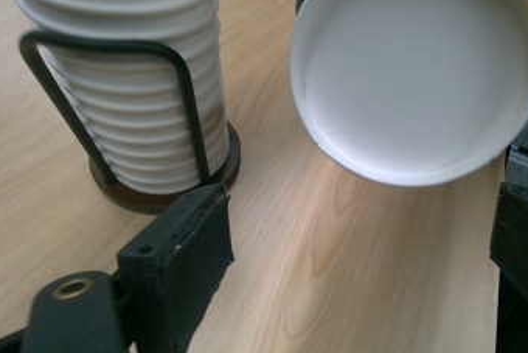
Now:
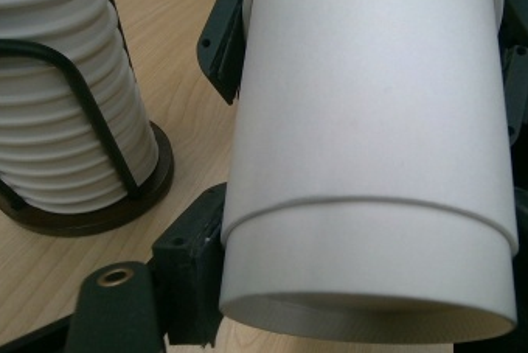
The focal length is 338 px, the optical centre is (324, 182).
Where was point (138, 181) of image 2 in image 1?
[211, 171]
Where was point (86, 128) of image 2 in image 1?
[181, 119]
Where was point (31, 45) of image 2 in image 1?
[156, 45]
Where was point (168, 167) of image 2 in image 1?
[236, 161]
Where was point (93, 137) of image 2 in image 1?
[185, 127]
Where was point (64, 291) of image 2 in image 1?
hidden
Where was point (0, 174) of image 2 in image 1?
[103, 152]
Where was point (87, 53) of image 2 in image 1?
[194, 54]
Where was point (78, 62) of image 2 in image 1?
[187, 62]
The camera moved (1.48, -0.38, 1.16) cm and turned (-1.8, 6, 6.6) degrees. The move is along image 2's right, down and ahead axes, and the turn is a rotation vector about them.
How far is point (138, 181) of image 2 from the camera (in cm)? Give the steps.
Match in image 1: (211, 171)
Lens distortion: small
Without the rotation = (211, 171) rotated by (1.8, -6, -6.6) degrees = (169, 175)
Shift in x = 169 - 138 = 31 px
Pixels from centre = 169 - 324 = -155 px
Depth = (focal length × move right - pixels from centre × move ahead) / shift = (338 × 1.48 - (-155) × 1.16) / 31 = (500.24 - (-179.8)) / 31 = 680.04 / 31 = 21.9 cm
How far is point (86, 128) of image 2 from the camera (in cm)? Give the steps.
Match in image 1: (181, 119)
Lens distortion: small
Without the rotation = (181, 119) rotated by (1.8, -6, -6.6) degrees = (129, 124)
Shift in x = 129 - 86 = 43 px
Pixels from centre = 129 - 324 = -195 px
Depth = (focal length × move right - pixels from centre × move ahead) / shift = (338 × 1.48 - (-195) × 1.16) / 43 = (500.24 - (-226.2)) / 43 = 726.44 / 43 = 16.9 cm
